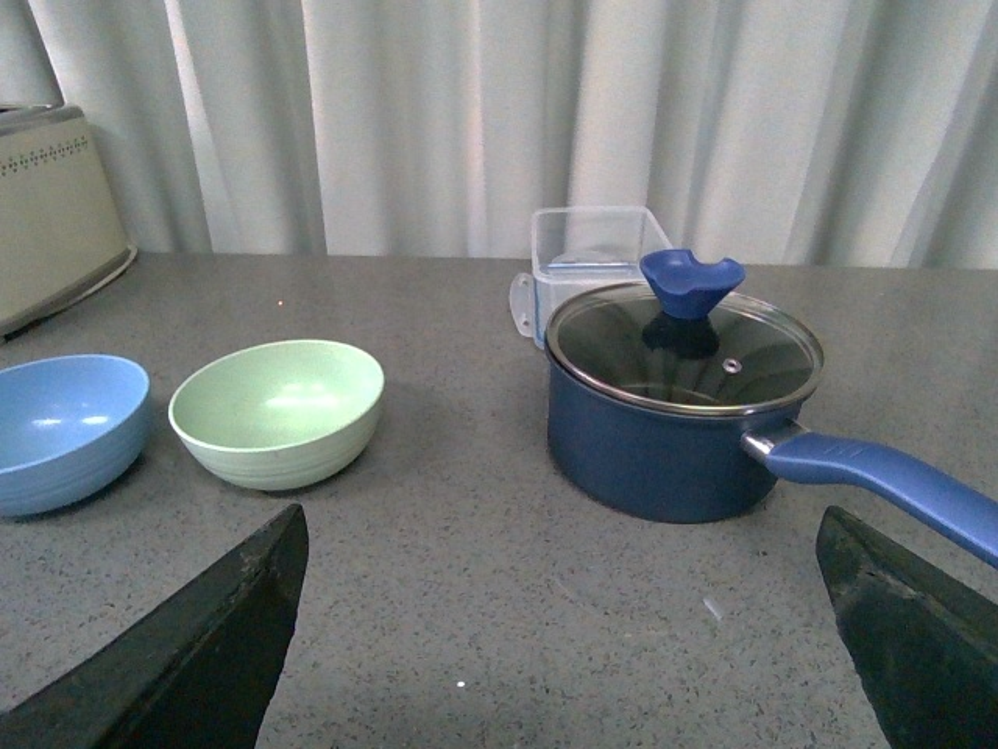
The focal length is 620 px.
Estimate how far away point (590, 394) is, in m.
0.343
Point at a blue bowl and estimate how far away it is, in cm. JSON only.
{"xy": [74, 412], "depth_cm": 43.6}
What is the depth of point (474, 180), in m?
0.726
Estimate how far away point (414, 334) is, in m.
0.589
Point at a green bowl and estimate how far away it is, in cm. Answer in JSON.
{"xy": [272, 417], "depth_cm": 44.7}
